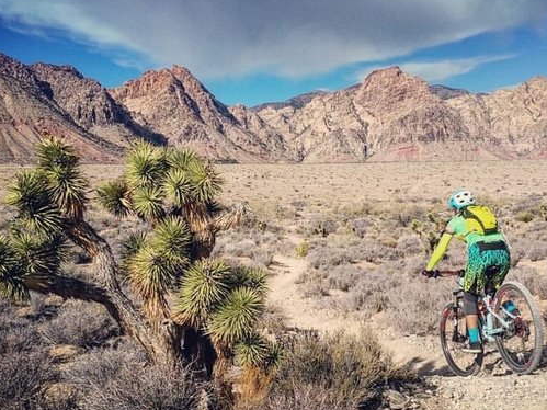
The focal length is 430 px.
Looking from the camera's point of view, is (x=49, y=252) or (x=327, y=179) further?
(x=327, y=179)

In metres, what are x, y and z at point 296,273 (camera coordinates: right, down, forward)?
(0.86, 2.47, 15.41)

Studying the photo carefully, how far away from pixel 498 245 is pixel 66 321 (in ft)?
28.2

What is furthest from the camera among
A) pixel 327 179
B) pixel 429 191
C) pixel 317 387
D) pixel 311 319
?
pixel 327 179

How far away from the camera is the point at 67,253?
5530 mm

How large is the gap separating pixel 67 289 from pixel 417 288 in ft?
27.5

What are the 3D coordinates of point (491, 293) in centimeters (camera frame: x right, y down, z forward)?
(290, 118, 547)

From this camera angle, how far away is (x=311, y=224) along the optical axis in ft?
89.2

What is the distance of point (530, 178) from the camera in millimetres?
58921

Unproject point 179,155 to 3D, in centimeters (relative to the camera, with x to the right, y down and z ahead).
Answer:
(-129, -69, 614)

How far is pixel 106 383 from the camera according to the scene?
5.39m

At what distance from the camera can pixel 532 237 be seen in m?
17.5

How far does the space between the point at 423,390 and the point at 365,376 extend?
2.86ft

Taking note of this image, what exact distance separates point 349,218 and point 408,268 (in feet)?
49.9

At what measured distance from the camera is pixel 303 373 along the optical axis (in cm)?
515

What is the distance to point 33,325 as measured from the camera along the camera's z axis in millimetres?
9787

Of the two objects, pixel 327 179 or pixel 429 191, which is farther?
pixel 327 179

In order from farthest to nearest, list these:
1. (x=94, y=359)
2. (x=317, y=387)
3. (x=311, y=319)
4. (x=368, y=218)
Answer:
(x=368, y=218) > (x=311, y=319) > (x=94, y=359) > (x=317, y=387)

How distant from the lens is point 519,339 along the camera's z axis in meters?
7.24

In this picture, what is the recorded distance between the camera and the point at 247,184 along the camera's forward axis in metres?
57.1

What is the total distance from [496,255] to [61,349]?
8269 mm

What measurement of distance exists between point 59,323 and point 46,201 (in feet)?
16.7

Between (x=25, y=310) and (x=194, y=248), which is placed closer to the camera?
(x=194, y=248)
